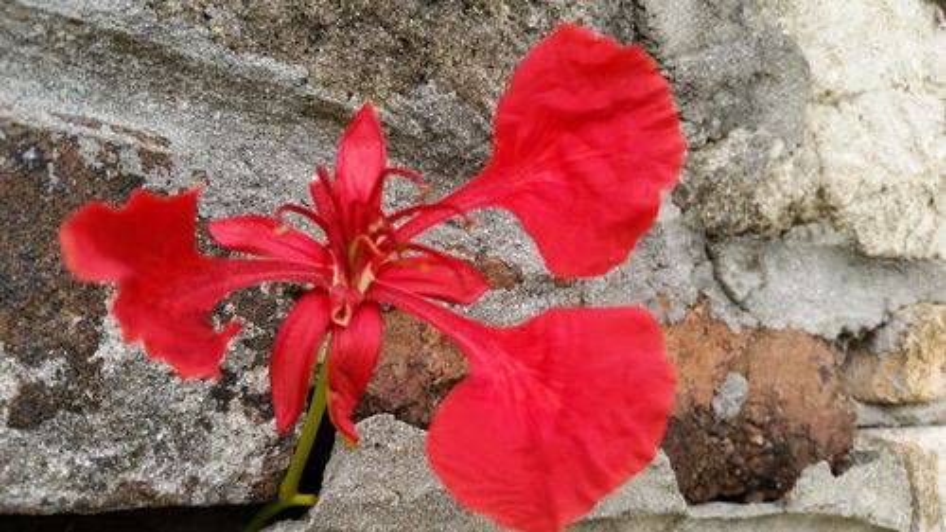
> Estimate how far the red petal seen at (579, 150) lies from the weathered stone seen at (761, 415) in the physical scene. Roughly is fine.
They're about 4 inches apart.
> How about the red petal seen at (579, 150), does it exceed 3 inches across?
No.
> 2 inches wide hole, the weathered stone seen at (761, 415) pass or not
Yes.
